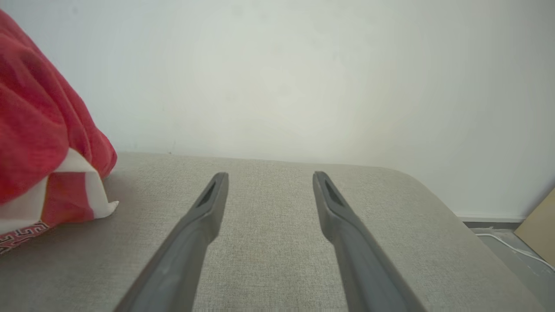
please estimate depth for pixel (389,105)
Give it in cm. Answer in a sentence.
Pixel (389,105) sits 52.7 cm from the camera.

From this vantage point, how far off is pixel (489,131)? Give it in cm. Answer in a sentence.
The z-distance from the camera to pixel (489,131) is 57.2 cm.

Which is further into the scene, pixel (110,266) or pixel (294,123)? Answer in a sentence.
Out of pixel (110,266) and pixel (294,123), the one further from the camera is pixel (294,123).

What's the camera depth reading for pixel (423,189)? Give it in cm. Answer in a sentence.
Pixel (423,189) lies at roughly 40.2 cm from the camera.

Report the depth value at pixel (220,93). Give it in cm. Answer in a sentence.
The camera is separated from pixel (220,93) by 50.2 cm.

